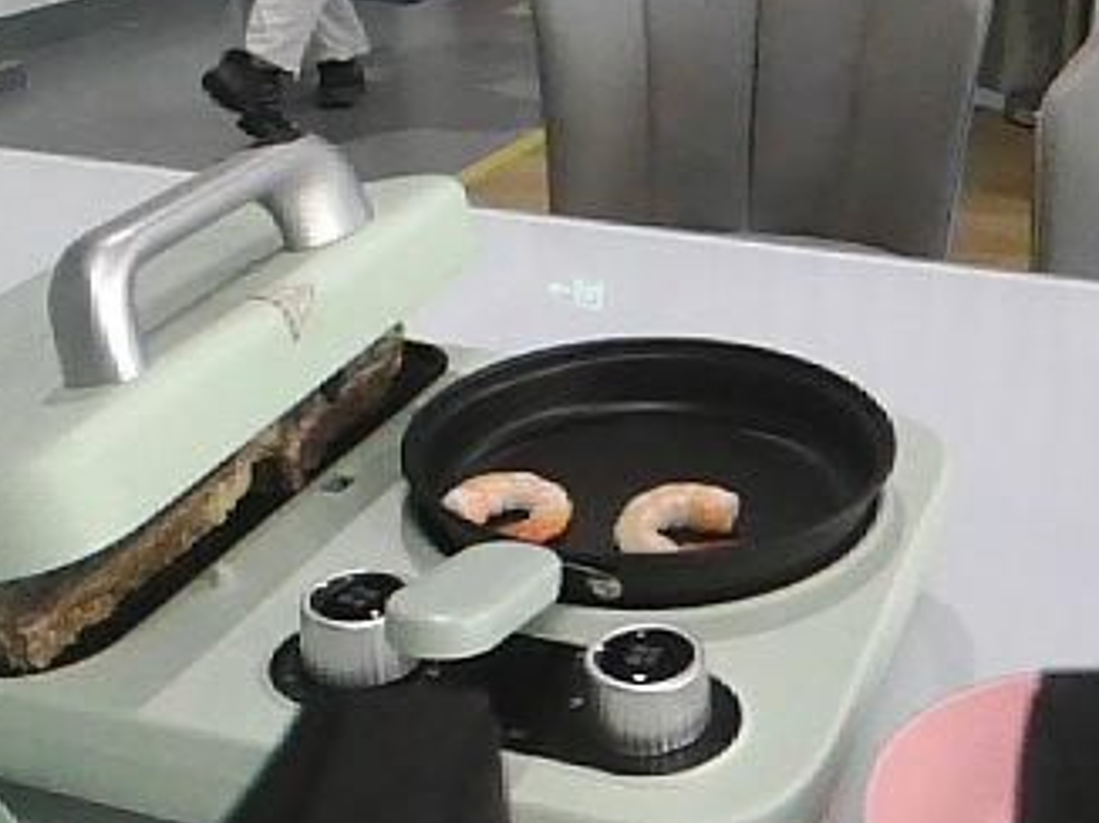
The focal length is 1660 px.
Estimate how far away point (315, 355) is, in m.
0.52
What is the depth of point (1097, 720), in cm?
10.1
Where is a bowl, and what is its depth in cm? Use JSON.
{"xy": [945, 774], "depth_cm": 42.2}
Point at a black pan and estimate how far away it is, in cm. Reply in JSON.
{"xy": [615, 419], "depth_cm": 61.3}
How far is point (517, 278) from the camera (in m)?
0.91
